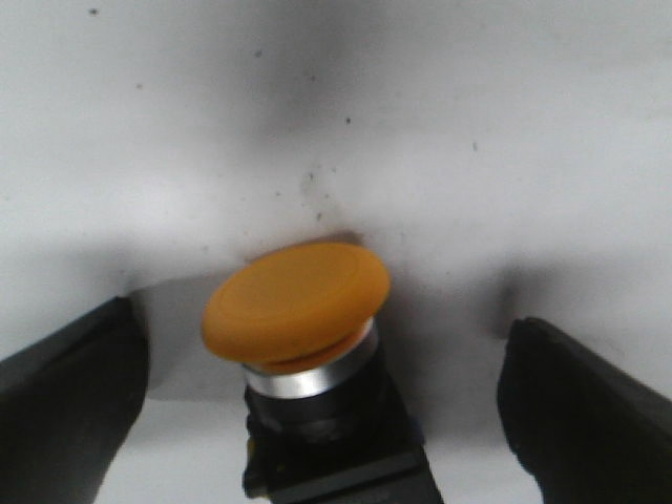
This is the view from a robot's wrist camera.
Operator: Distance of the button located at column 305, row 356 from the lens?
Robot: About 3.6 inches.
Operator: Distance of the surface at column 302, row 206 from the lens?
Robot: About 4.5 inches.
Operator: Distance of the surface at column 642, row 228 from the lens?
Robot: About 4.9 inches.
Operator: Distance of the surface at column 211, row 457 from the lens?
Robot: About 5.1 inches.
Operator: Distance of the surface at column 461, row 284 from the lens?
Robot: About 4.9 inches.
